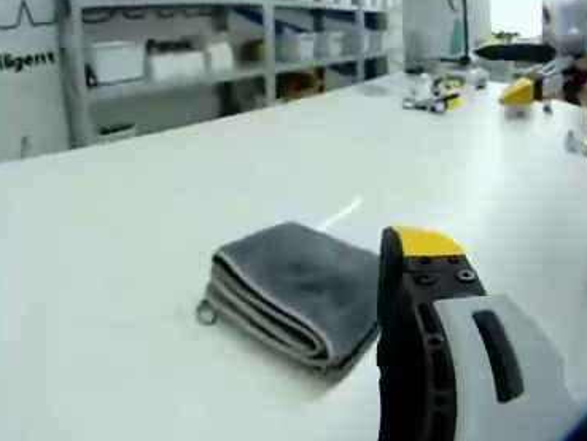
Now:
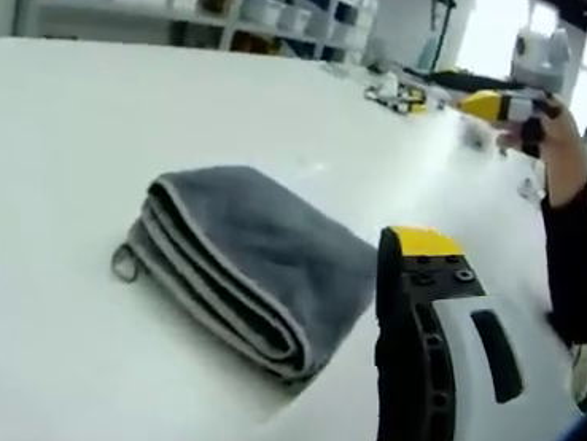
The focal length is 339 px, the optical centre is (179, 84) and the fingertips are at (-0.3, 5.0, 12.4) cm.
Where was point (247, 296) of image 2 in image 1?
[287, 318]
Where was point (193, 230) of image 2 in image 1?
[245, 281]
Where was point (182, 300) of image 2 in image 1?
[248, 329]
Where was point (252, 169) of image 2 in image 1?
[292, 223]
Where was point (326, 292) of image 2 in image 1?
[347, 303]
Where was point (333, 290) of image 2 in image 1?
[353, 300]
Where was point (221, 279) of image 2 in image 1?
[269, 310]
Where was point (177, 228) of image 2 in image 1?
[235, 282]
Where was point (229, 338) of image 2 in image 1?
[282, 348]
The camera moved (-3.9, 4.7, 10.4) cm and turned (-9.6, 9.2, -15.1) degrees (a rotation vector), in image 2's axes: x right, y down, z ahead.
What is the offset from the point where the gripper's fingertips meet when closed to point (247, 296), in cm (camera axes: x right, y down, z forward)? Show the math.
In image 1: (287, 318)
Lens distortion: large, but it mostly cancels out here
Without the rotation = (287, 318) rotated by (9.6, -9.2, 15.1) degrees = (173, 249)
Shift in x = 173 - 247 = -74 px
Pixels from centre = 173 - 179 = -6 px
Depth = (focal length * move right - pixels from centre * move ahead) / shift = (339 * (-3.9) - (-6) * 10.4) / (-74) = (-1322.1 - (-62.4)) / (-74) = -1259.7 / (-74) = 17.0 cm
Right of the camera ≈ 4.1 cm
Down from the camera ≈ 12.7 cm
Offset = (right, down, depth) - fingertips = (4.1, 12.7, 17.0) - (-0.3, 5.0, 12.4) = (4.4, 7.7, 4.6) cm
Between the fingers? no
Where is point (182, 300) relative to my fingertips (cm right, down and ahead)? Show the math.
In image 1: (248, 329)
Lens distortion: too large to triangulate
Estimated depth ≈ 19.8 cm
Right of the camera ≈ 0.2 cm
Down from the camera ≈ 14.8 cm
Offset = (right, down, depth) - fingertips = (0.2, 14.8, 19.8) - (-0.3, 5.0, 12.4) = (0.5, 9.8, 7.4) cm
Between the fingers? no
